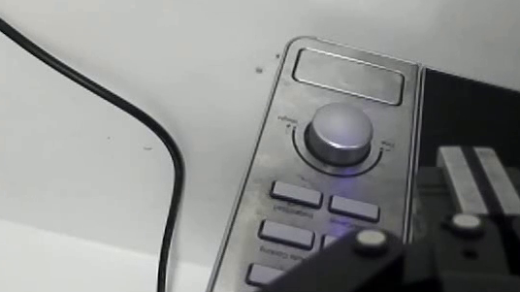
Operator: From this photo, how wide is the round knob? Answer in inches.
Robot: about 1.2 inches
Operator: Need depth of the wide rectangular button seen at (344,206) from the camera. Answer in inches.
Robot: about 11.8 inches
